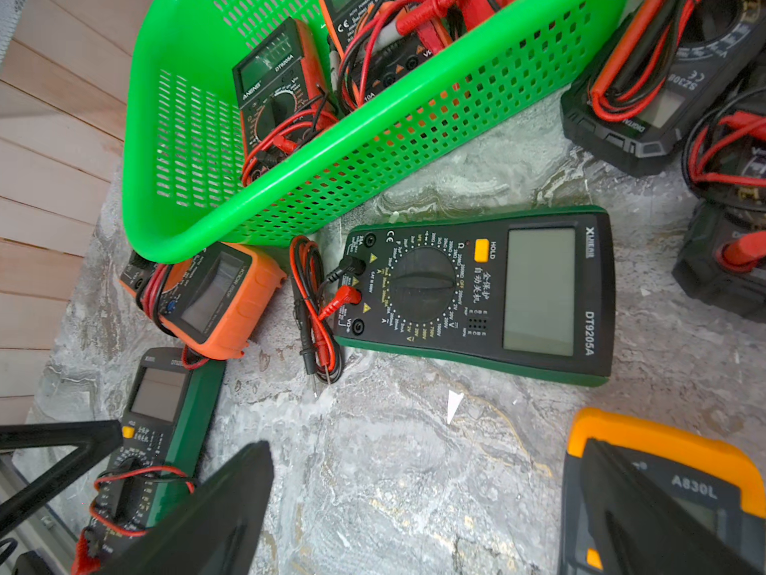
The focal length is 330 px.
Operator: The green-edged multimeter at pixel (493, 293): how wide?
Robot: approximately 3.1 in
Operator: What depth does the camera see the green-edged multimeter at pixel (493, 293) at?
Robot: approximately 7.5 in
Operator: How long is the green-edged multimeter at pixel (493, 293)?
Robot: approximately 5.9 in
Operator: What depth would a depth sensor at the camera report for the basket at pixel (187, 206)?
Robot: approximately 10.3 in
